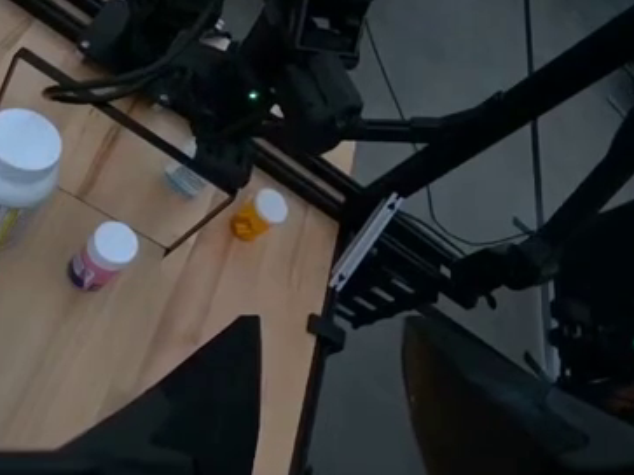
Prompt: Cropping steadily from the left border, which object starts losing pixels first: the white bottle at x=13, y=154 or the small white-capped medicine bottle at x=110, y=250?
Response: the white bottle

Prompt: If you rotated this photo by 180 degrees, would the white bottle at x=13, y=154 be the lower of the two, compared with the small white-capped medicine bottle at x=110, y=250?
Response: yes

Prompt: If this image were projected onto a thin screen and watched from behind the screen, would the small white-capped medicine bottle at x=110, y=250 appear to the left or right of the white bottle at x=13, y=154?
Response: left

